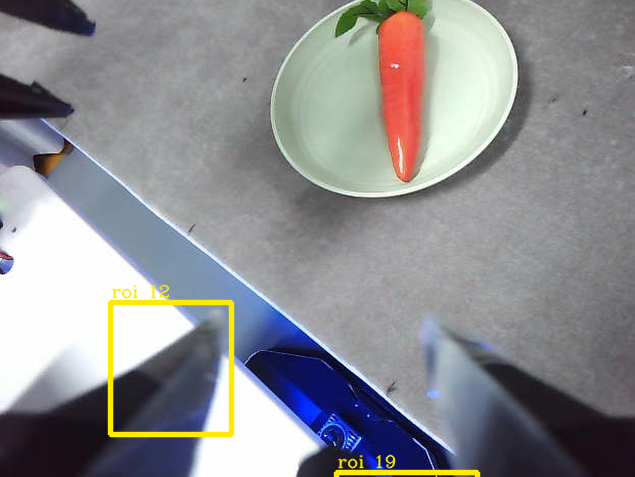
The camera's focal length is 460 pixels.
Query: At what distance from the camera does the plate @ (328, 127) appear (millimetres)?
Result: About 401mm.
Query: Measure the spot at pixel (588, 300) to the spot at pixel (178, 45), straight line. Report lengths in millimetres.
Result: Around 452mm, point to point.
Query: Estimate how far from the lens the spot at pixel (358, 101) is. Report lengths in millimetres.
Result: I'd estimate 401mm.
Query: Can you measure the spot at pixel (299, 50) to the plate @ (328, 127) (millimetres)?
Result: The distance is about 76mm.
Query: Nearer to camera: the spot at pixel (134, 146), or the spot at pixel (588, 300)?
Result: The spot at pixel (588, 300), by the look of it.
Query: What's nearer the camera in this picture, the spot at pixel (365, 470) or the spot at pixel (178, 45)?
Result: The spot at pixel (365, 470), I think.
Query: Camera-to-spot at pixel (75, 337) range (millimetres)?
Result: Around 402mm.
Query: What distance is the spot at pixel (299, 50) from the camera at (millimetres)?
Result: Estimated at 412mm.
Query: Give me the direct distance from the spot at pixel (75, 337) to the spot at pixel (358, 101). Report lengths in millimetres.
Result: My estimate is 319mm.
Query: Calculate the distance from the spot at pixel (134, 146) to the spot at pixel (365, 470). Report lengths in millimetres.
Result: It's about 428mm.
